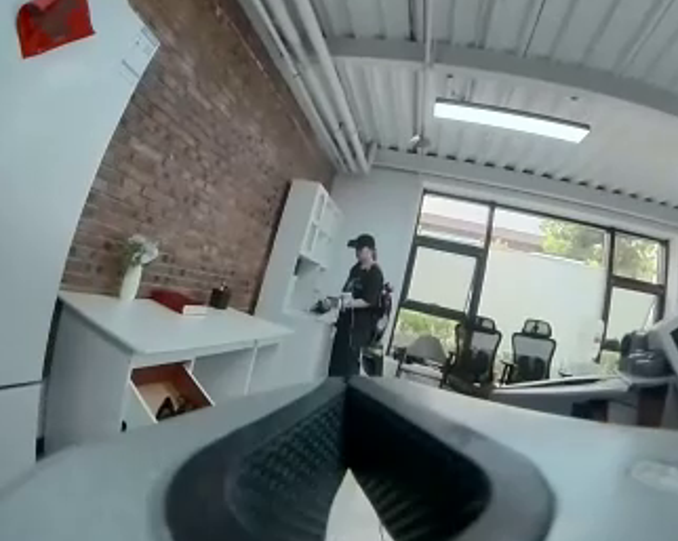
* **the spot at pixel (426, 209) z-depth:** 402.6 centimeters
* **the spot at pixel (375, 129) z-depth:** 342.2 centimeters
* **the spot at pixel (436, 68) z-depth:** 191.5 centimeters
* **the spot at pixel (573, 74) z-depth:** 161.7 centimeters
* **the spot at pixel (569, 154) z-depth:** 276.2 centimeters
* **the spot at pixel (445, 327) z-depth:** 387.0 centimeters
